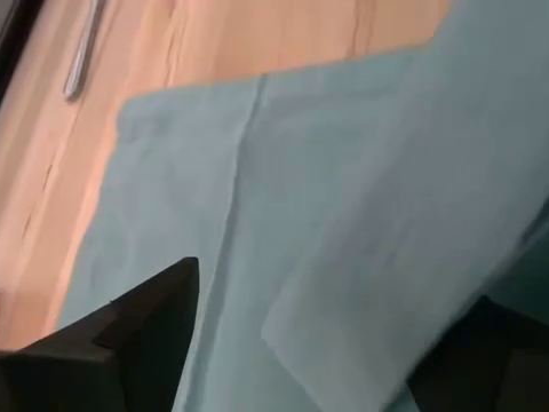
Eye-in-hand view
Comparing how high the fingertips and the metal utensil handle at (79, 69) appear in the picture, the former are lower.
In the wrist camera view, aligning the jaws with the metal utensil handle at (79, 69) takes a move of 160mm to the left and 61mm up.
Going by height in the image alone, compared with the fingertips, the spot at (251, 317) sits lower.
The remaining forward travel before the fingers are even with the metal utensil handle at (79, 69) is 239mm.
